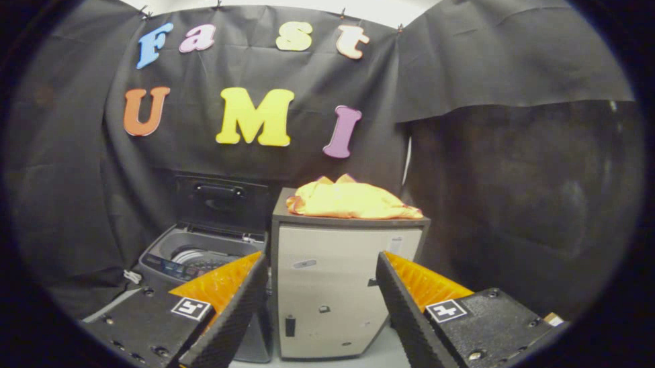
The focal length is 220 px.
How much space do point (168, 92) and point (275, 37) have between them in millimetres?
653

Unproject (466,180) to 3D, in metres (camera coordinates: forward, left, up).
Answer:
(0.655, -0.494, 0.004)

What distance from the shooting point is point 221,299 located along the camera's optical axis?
83 millimetres

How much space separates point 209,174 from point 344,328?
96.2 cm

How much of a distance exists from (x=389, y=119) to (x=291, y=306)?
103.4 cm

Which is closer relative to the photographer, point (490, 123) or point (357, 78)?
point (490, 123)

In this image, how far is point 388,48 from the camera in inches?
37.09

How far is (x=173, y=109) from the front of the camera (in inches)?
32.68

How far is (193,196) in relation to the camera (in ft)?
2.23

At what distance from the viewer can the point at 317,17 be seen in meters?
0.84

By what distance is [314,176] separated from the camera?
107.8 cm

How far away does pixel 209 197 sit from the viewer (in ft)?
2.26

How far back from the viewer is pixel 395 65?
38.17 inches

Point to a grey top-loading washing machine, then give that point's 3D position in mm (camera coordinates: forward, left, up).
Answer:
(194,258), at (626, 476, -320)

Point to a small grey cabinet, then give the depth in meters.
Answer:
(335,289), 0.483 meters

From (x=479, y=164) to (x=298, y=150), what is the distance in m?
0.79

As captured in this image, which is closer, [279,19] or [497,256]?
[497,256]

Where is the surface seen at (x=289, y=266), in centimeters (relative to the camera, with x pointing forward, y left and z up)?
(44.5, 8.5, -21.1)

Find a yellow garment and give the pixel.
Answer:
(351, 200)
